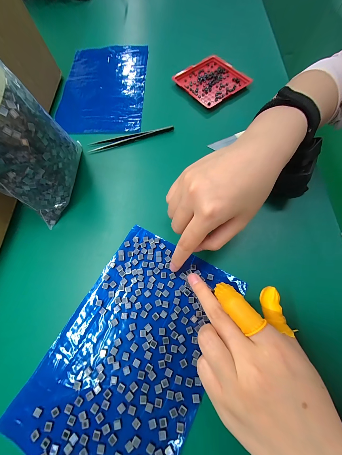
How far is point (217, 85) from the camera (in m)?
0.32
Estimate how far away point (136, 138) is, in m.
0.28
